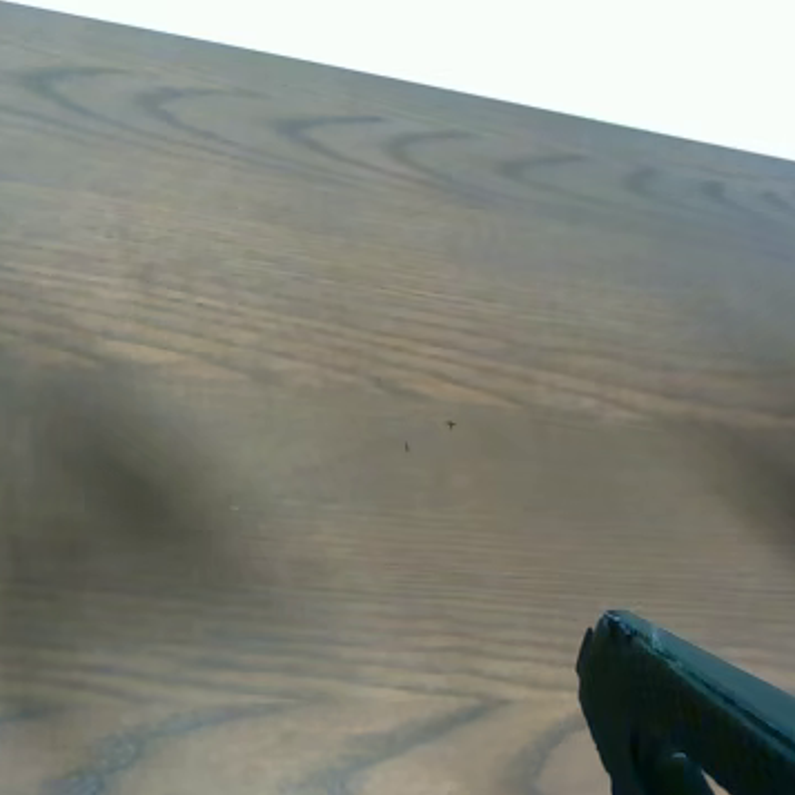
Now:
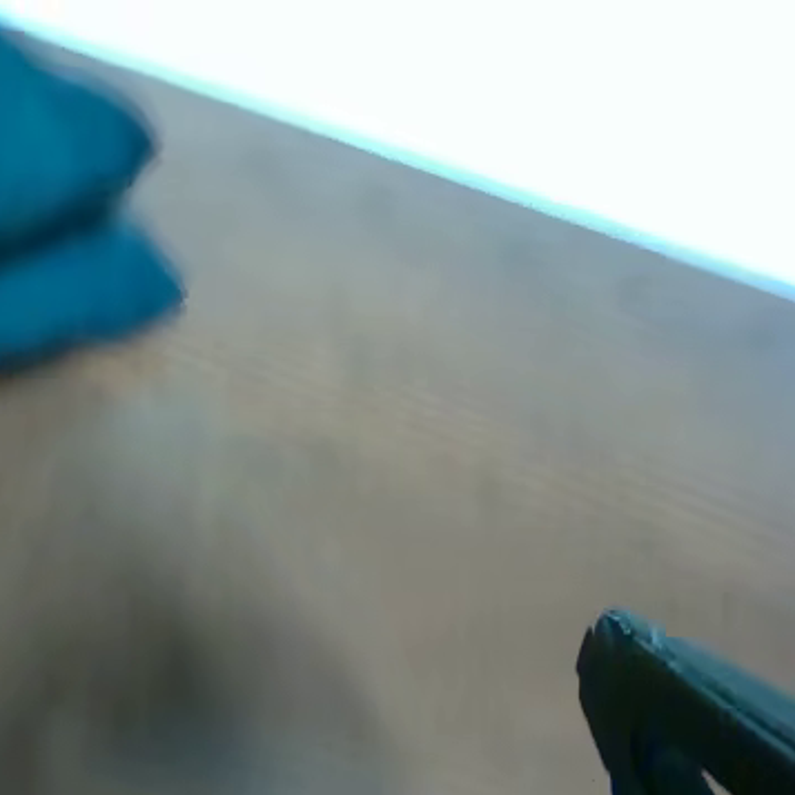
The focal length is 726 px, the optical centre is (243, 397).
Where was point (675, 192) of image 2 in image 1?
[444, 39]
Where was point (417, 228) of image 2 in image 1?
[203, 124]
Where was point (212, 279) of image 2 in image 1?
[11, 228]
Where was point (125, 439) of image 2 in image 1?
out of view
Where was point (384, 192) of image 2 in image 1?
[170, 90]
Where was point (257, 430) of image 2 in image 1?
[65, 368]
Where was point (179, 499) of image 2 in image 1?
[6, 443]
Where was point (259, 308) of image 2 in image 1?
[57, 248]
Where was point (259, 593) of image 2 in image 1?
[79, 504]
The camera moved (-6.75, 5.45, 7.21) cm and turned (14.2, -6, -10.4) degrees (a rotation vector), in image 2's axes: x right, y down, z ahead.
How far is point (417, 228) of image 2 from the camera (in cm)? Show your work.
Match in image 1: (203, 124)
Lens distortion: small
Without the rotation = (203, 124) rotated by (-14.2, 6, 10.4) degrees = (311, 318)
Disparity in x = 311 - 417 = -106 px
Pixels from centre = 311 - 243 = 68 px
Depth = (focal length · move right - pixels from centre · move ahead) / disparity = (726 · (-6.75) - 68 · 7.21) / (-106) = (-4900.5 - 490.28) / (-106) = -5390.78 / (-106) = 50.9 cm
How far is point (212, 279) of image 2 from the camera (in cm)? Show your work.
Match in image 1: (11, 228)
Lens distortion: small
Without the rotation = (11, 228) rotated by (-14.2, 6, 10.4) degrees = (114, 382)
Disparity in y = 382 - 279 = 103 px
Pixels from centre = 382 - 397 = -15 px
Depth = (focal length · move down - pixels from centre · move ahead) / disparity = (726 · 5.45 - (-15) · 7.21) / 103 = (3956.7 - (-108.15)) / 103 = 4064.85 / 103 = 39.5 cm
